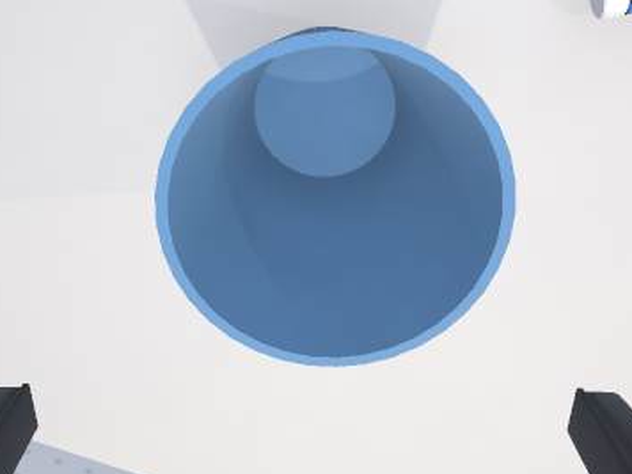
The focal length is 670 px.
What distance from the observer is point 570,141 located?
0.878ft

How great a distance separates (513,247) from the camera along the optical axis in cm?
28.7

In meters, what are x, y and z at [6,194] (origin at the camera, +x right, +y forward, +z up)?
(-0.128, 0.274, 0.017)

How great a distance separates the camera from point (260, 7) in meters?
0.246

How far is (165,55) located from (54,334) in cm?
13.8

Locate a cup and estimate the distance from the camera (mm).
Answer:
(334,197), 253 mm

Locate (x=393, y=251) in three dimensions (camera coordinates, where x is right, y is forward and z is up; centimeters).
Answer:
(2.4, 20.9, -0.5)

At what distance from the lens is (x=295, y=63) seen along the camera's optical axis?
0.820 ft

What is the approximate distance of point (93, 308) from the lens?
29.7 cm

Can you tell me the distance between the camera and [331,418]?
1.060 ft

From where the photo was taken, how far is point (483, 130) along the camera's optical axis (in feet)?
0.506

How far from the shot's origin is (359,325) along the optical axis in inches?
7.35
